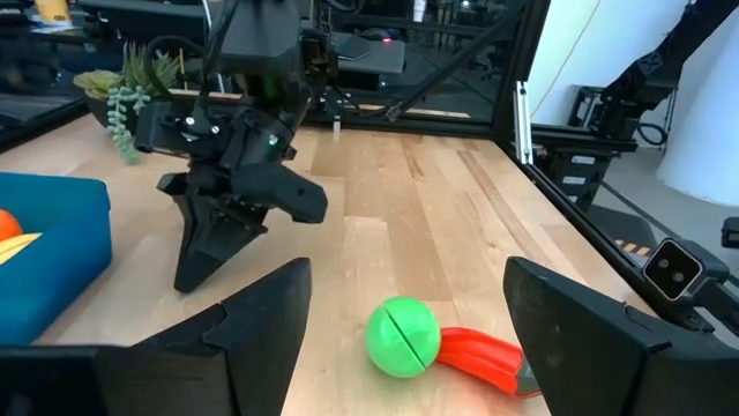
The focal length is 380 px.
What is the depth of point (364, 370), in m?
0.24
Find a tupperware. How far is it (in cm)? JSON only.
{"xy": [52, 250], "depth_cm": 24.1}
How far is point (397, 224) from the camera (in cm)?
41.2
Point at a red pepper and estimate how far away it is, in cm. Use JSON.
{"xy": [486, 358], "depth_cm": 23.5}
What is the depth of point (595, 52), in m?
2.85
